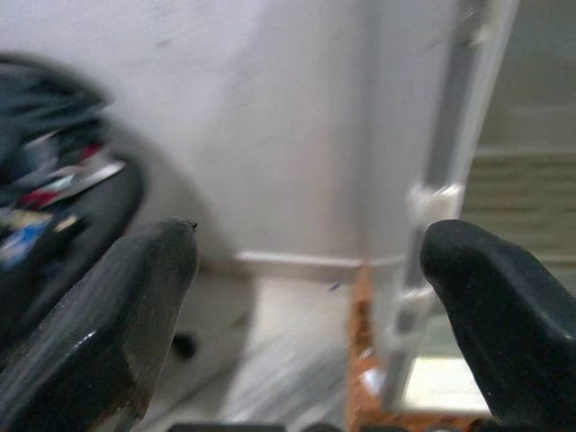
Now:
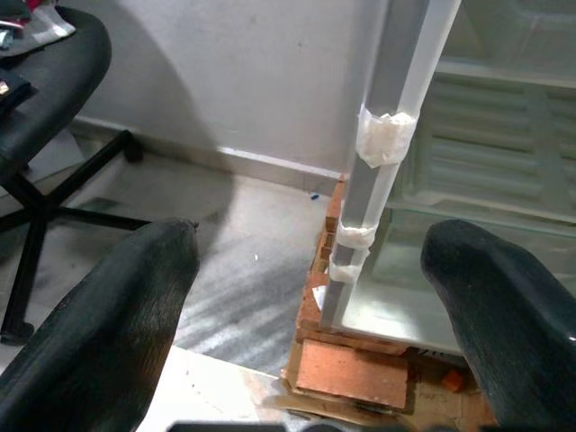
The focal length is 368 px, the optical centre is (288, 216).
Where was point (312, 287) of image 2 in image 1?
[359, 374]
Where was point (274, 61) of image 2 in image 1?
[287, 171]
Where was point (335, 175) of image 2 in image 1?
[354, 263]
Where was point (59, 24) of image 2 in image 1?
[108, 166]
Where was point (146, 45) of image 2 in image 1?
[171, 172]
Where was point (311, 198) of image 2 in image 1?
[332, 289]
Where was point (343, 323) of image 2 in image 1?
[407, 402]
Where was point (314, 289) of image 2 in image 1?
[362, 375]
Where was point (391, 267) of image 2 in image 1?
[436, 336]
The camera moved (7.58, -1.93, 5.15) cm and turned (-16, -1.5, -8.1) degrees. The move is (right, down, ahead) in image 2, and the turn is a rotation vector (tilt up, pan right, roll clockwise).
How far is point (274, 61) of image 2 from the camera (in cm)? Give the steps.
In image 1: (287, 171)
Lens distortion: small
Corrected for the turn = (287, 171) rotated by (16, 1.5, 8.1) degrees = (311, 61)
Disparity in x = 311 − 274 = 37 px
Pixels from centre = 311 − 288 = 23 px
Depth = (focal length × move right − pixels from centre × move ahead) / disparity = (368 × 7.58 − 23 × 5.15) / 37 = (2789.44 − 118.45) / 37 = 2670.99 / 37 = 72.2 cm
